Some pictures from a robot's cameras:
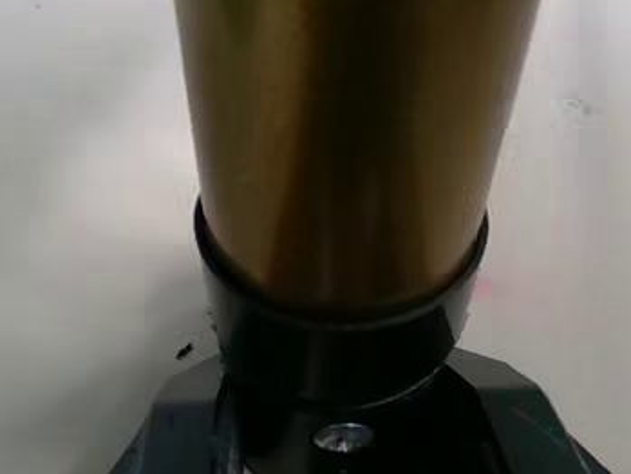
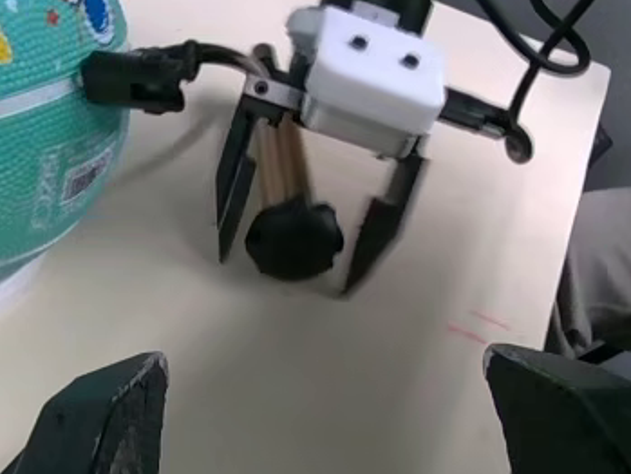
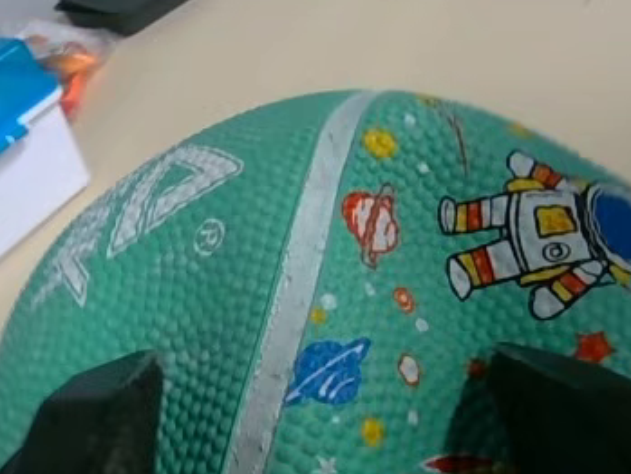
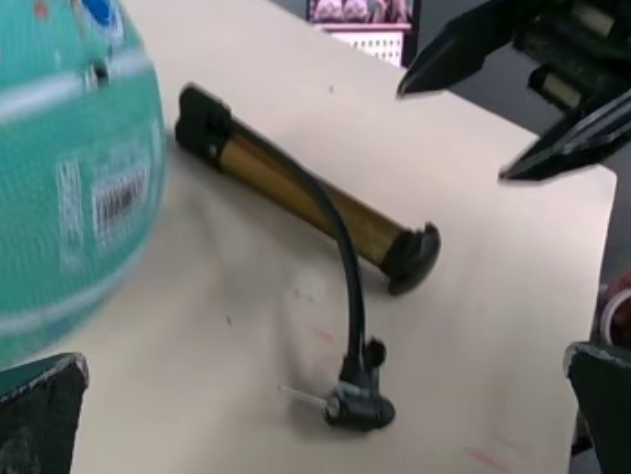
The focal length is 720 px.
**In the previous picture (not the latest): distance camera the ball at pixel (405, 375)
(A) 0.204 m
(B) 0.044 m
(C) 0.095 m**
C

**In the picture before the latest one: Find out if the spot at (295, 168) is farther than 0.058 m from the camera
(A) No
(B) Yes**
B

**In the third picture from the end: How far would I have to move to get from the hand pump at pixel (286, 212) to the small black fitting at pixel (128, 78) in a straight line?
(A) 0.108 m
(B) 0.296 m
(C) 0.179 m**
A

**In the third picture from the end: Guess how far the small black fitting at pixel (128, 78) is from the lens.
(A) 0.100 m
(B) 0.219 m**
B

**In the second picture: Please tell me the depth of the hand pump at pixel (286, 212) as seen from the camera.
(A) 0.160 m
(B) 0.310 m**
B

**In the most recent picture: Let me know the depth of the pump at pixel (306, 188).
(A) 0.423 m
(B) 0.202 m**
A

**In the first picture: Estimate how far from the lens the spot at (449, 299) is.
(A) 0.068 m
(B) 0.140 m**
A

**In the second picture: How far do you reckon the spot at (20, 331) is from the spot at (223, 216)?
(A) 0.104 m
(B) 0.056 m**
A

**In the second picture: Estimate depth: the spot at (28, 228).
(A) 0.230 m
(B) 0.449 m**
A

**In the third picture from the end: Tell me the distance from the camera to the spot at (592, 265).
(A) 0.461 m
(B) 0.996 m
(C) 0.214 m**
B

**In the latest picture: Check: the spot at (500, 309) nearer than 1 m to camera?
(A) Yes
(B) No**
A

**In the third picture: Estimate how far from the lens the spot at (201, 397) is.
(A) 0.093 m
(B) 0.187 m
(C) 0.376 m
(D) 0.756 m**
A

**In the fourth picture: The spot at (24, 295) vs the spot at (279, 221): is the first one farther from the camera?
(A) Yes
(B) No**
B

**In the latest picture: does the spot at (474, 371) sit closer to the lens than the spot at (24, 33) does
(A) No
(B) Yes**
A

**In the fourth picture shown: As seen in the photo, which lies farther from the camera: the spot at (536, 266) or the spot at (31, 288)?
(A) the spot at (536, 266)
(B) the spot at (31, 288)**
A

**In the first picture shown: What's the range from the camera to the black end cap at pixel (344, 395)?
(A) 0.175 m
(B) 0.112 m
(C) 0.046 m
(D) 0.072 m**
D

